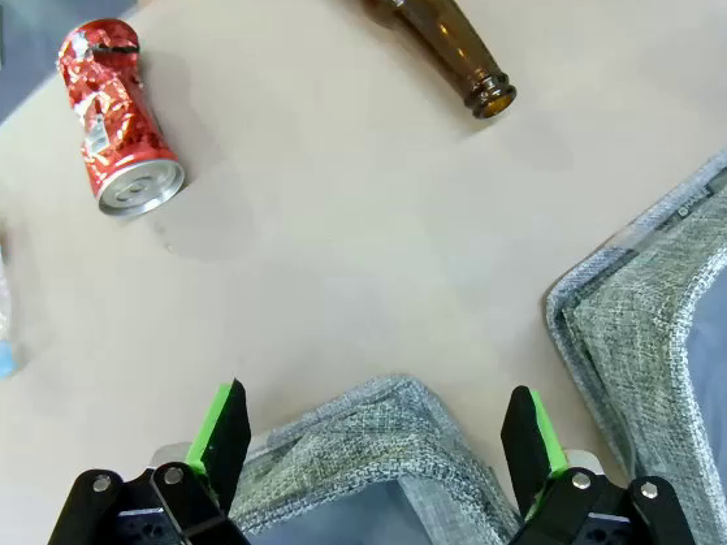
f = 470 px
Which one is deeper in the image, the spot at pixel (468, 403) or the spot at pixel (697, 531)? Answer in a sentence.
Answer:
That's the spot at pixel (468, 403).
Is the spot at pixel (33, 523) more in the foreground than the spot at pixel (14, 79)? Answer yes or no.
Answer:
yes
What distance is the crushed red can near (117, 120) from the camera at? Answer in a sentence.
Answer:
It's about 222 millimeters away.
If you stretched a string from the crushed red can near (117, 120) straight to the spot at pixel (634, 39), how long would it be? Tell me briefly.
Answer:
About 314 millimeters, straight-line.
